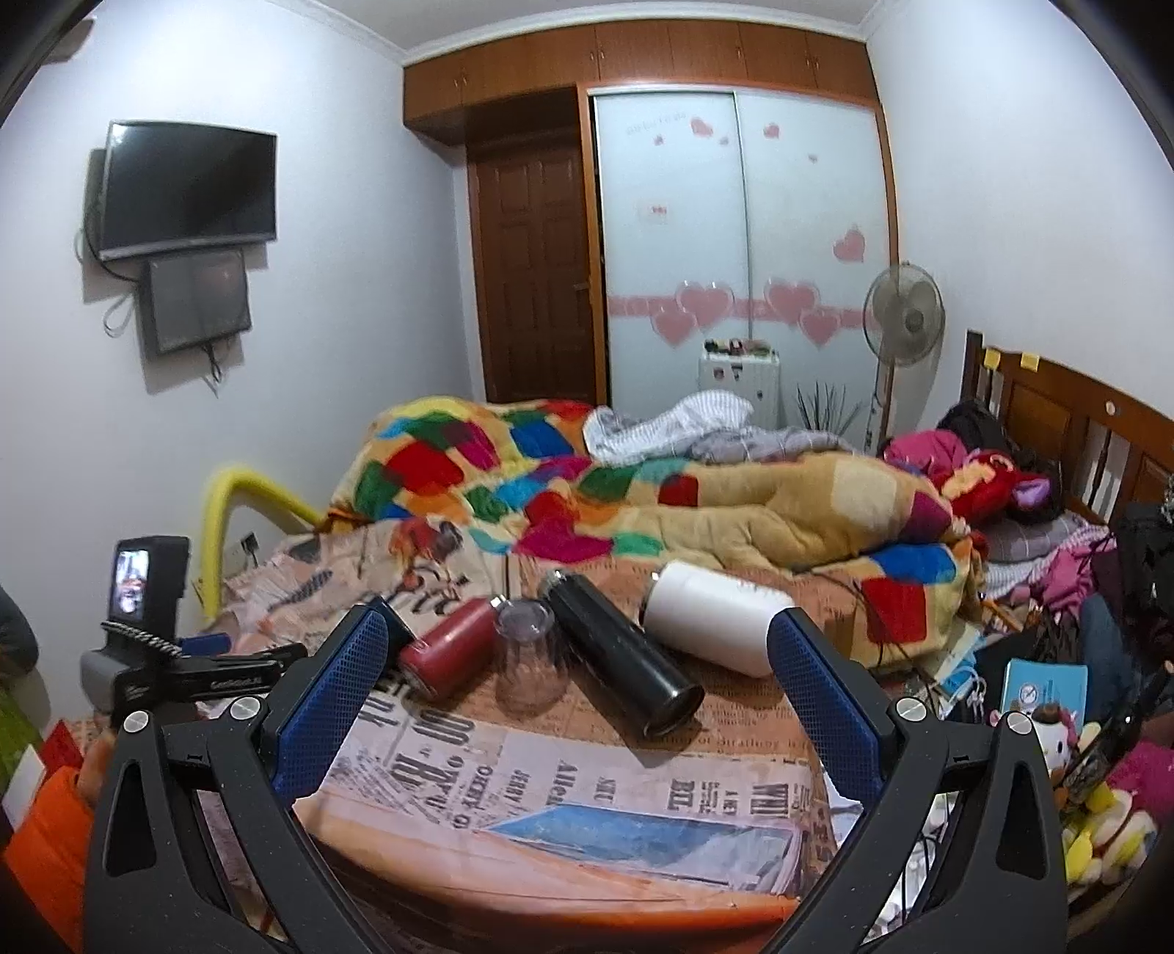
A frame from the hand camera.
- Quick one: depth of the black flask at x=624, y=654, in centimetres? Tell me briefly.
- The depth of the black flask at x=624, y=654 is 35.5 centimetres.
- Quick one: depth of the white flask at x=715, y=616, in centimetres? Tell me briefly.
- The depth of the white flask at x=715, y=616 is 36.8 centimetres.
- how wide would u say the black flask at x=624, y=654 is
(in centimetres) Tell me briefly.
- Width-wise, the black flask at x=624, y=654 comes in at 5.8 centimetres.
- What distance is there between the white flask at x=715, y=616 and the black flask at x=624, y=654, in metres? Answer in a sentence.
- The white flask at x=715, y=616 and the black flask at x=624, y=654 sit about 0.085 metres from each other.
